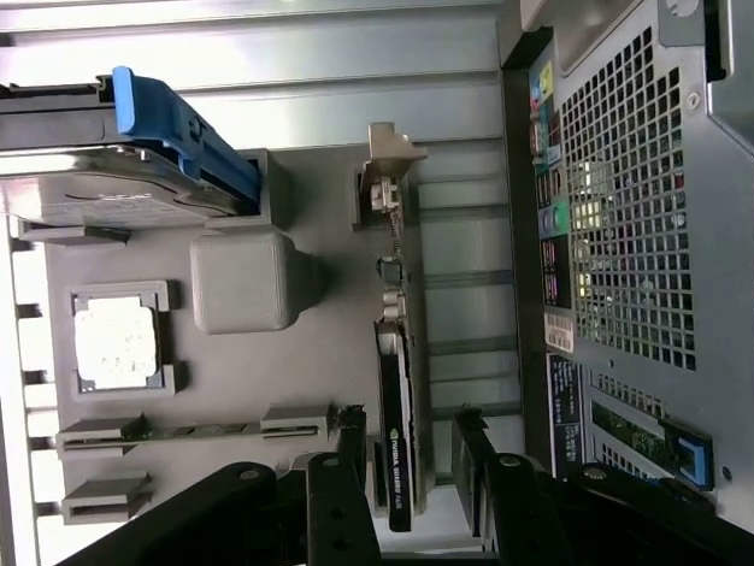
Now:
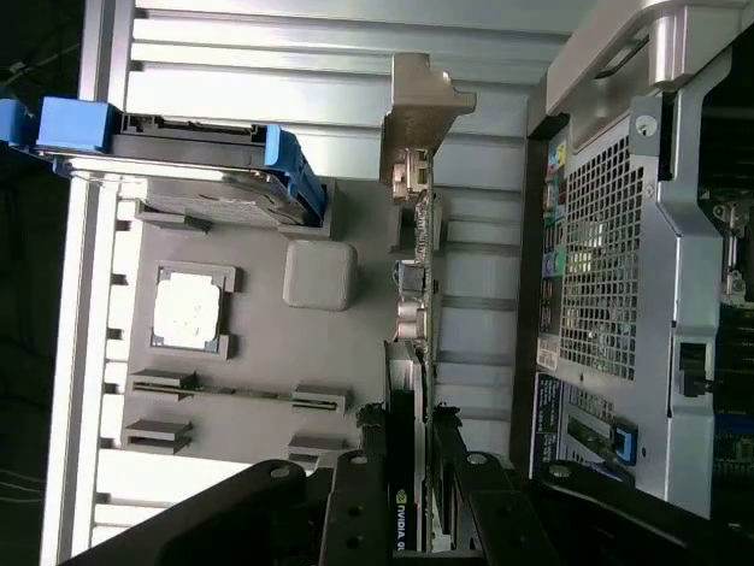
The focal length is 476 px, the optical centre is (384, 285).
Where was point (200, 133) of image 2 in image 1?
[20, 100]
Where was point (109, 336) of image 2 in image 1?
[26, 381]
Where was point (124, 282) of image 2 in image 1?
[36, 313]
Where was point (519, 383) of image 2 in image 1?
[528, 369]
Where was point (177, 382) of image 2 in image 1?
[118, 433]
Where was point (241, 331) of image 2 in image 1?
[190, 355]
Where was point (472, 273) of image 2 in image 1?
[455, 245]
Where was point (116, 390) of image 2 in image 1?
[48, 444]
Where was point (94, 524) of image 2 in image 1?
out of view
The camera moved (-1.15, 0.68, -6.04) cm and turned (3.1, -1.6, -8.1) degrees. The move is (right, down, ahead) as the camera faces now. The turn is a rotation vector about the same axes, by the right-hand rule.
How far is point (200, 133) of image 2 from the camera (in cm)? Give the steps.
In image 1: (20, 100)
Lens distortion: small
Without the rotation = (20, 100) rotated by (-3.1, 1.6, 8.1) degrees = (75, 86)
Parallax in x = 75 − 200 = -125 px
Pixels from centre = 75 − 384 = -309 px
Depth = (focal length × move right − pixels from centre × move ahead) ÷ parallax = (476 × (-1.15) − (-309) × (-6.04)) ÷ (-125) = (-547.4 − 1866.36) ÷ (-125) = -2413.76 ÷ (-125) = 19.3 cm
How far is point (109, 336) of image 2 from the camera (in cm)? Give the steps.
In image 1: (26, 381)
Lens distortion: small
Without the rotation = (26, 381) rotated by (-3.1, 1.6, 8.1) degrees = (32, 356)
Parallax in x = 32 − 109 = -77 px
Pixels from centre = 32 − 384 = -352 px
Depth = (focal length × move right − pixels from centre × move ahead) ÷ parallax = (476 × (-1.15) − (-352) × (-6.04)) ÷ (-77) = (-547.4 − 2126.08) ÷ (-77) = -2673.48 ÷ (-77) = 34.7 cm
